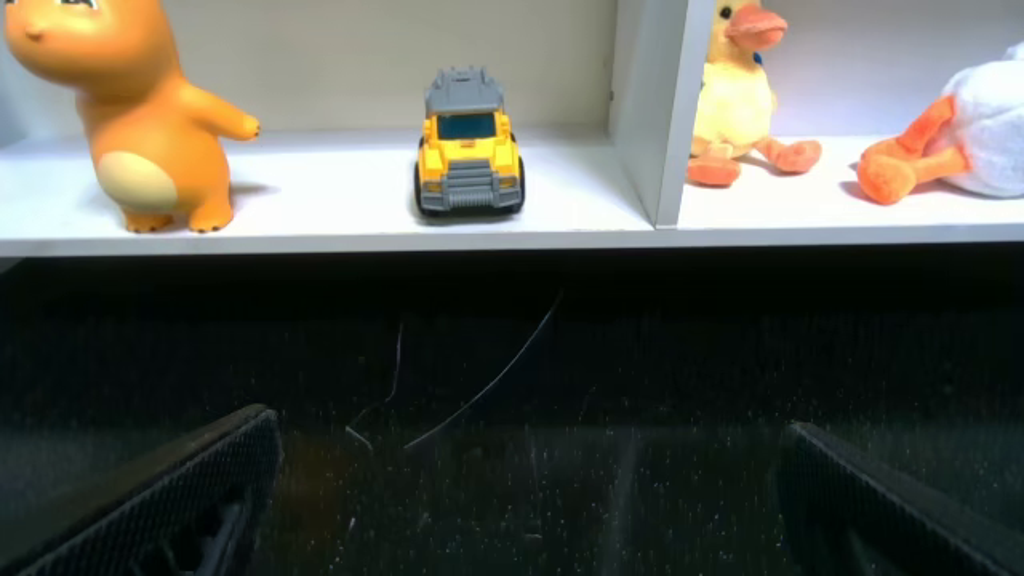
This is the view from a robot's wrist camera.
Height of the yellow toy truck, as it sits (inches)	3
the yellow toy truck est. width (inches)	2
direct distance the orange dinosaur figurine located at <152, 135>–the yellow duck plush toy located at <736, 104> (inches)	14
